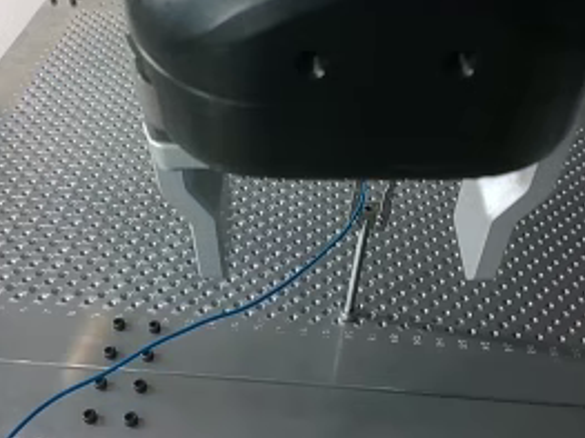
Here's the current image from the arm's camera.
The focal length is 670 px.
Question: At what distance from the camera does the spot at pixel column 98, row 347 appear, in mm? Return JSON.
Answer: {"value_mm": 556}

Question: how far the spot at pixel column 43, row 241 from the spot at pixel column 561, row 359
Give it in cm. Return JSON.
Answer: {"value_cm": 48.5}

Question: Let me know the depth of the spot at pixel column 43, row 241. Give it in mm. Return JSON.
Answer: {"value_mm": 646}

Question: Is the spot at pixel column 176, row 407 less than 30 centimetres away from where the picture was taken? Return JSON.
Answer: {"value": false}

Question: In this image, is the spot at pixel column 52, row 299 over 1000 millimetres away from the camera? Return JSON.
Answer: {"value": false}

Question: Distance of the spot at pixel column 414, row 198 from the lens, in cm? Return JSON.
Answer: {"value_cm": 74.1}

